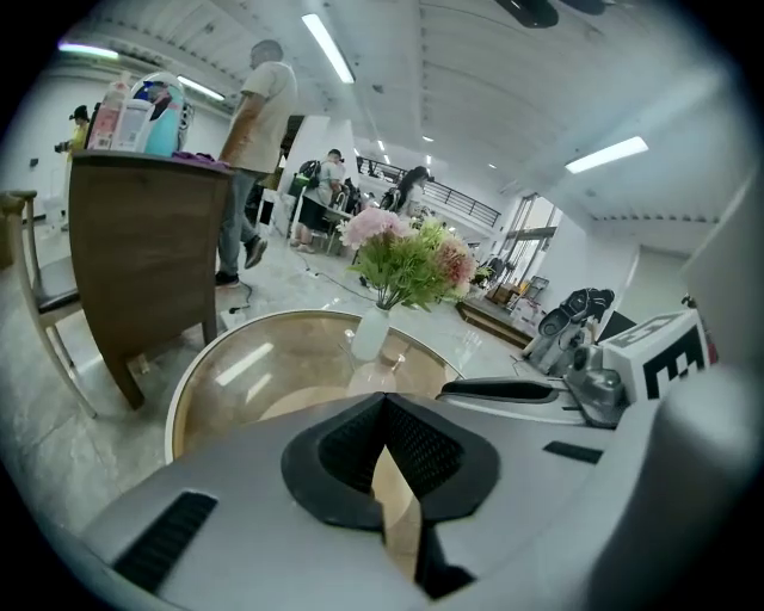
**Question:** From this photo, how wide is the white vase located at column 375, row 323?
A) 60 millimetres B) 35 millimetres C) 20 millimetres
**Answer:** A

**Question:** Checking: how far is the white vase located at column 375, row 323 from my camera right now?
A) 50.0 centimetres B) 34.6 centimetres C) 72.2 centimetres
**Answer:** B

